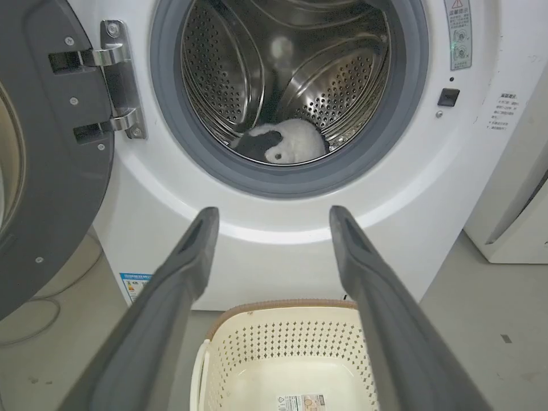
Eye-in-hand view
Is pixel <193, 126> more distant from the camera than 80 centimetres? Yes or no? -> No
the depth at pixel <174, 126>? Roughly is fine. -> About 15 inches.
